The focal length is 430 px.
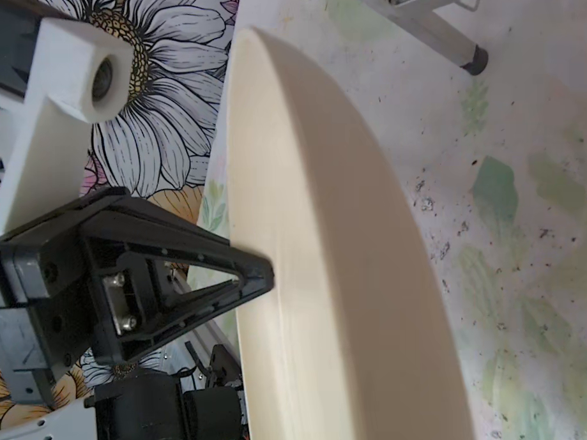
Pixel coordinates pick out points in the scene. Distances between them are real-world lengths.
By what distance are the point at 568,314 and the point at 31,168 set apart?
10.24 inches

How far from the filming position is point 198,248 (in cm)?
20.8

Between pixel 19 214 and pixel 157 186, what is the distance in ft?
1.684

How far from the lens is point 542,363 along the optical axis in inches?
8.46

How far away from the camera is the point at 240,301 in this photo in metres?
0.214

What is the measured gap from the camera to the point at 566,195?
21.6 cm

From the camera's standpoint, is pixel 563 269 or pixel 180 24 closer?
pixel 563 269

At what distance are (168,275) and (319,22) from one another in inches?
12.70

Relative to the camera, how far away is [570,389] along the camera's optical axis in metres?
0.200

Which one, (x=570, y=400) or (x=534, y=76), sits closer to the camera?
(x=570, y=400)

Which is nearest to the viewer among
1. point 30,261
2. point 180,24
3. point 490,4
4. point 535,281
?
point 30,261

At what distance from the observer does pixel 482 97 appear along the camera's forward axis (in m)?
0.273

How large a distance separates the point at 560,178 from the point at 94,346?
0.824 ft

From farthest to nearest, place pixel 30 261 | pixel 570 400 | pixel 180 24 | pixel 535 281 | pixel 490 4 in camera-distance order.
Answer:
pixel 180 24
pixel 490 4
pixel 535 281
pixel 570 400
pixel 30 261

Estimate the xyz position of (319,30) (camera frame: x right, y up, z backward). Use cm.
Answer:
(3.1, 17.7, -45.6)

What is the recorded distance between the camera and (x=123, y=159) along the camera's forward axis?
0.679 meters

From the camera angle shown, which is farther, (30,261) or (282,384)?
(282,384)

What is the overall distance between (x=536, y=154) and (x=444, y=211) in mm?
71

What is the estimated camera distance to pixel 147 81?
0.668 m

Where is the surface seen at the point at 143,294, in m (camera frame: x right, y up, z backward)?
(-0.069, -0.034, -0.217)

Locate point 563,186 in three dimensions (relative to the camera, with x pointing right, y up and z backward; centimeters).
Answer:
(15.0, 1.8, -21.9)

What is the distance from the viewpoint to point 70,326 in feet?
0.653
